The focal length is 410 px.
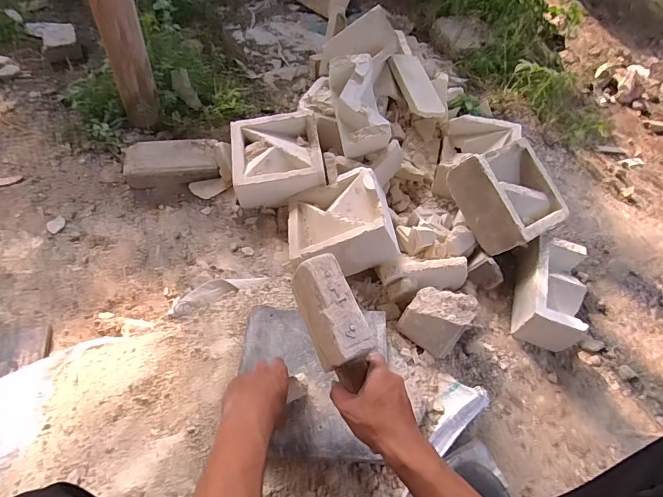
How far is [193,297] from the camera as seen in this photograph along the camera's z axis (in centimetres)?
78.5

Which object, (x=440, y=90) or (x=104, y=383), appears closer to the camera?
(x=104, y=383)

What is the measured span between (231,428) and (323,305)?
0.565 ft

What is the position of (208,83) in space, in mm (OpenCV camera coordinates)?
(-326, -439, 1102)

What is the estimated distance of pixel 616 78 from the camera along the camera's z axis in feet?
5.622

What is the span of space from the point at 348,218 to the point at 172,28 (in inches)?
29.01

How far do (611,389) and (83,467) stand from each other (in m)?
0.885

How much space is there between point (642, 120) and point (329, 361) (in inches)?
71.22

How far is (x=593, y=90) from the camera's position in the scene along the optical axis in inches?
67.05

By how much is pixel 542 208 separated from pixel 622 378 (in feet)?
1.170

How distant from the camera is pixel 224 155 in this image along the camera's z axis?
950mm

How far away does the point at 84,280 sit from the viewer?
0.836m

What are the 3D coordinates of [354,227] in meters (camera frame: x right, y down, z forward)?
(0.043, -0.040, 0.794)

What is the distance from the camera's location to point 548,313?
2.405 feet

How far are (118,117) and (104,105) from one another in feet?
0.132

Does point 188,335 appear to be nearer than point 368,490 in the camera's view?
No

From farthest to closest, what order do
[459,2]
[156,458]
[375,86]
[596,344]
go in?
[459,2] > [375,86] > [596,344] > [156,458]

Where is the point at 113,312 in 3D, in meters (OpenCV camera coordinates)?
(-0.420, 0.123, 0.802)

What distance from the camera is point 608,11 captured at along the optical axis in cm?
192.3

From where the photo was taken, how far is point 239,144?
3.137ft

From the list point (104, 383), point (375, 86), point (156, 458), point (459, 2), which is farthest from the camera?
point (459, 2)

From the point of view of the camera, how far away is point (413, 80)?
3.559 ft
